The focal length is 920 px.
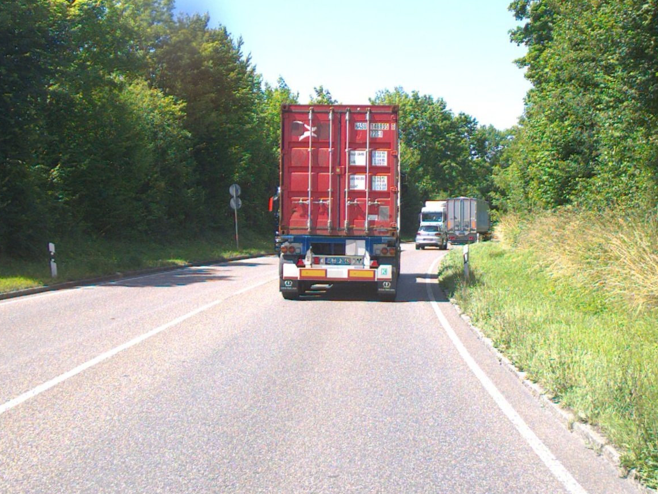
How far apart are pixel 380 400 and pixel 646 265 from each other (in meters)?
7.49

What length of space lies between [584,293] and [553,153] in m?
13.9

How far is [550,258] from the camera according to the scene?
2142cm

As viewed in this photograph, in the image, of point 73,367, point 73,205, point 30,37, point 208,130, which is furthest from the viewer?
point 208,130

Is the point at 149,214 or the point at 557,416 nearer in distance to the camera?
the point at 557,416

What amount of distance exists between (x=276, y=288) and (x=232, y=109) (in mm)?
32300

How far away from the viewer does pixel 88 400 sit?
24.9 feet

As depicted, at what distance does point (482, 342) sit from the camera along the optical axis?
11.3 m

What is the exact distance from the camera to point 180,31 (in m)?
47.2

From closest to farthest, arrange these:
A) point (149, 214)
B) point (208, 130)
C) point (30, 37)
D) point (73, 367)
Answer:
point (73, 367) → point (30, 37) → point (149, 214) → point (208, 130)

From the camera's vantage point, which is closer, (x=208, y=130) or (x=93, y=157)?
(x=93, y=157)

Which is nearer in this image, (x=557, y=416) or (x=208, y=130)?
(x=557, y=416)

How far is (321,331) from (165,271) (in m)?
14.2

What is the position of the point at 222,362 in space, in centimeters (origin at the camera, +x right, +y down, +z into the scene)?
(-111, 115, 966)

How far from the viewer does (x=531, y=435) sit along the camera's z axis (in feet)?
21.0

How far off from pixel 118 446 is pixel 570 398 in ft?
12.0

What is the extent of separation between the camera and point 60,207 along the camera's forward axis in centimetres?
3340

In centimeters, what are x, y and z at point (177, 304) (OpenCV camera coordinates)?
(-258, 93, 1587)

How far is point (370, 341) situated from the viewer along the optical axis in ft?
37.1

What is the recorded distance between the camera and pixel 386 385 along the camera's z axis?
328 inches

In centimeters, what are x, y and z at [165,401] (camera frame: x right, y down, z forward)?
(-133, 120, 759)

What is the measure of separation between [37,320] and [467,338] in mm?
6278

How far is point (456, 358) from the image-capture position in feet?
33.0
